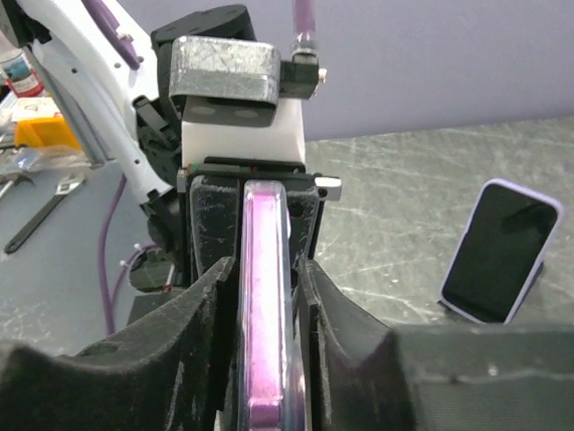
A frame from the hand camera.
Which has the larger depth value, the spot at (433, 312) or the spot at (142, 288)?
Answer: spot at (142, 288)
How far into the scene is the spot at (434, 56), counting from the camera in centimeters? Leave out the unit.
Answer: 68.2
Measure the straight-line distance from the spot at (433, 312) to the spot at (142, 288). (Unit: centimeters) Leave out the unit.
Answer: 37.0
